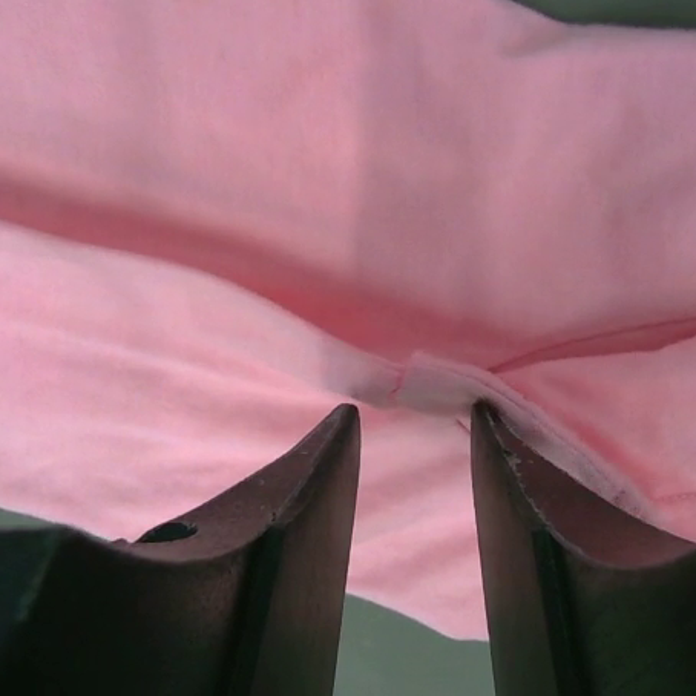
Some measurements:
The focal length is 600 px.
Input: you're the gripper. is the pink cloth at (250, 196) less than 6.3 inches from your fingertips? Yes or no?
Output: Yes.
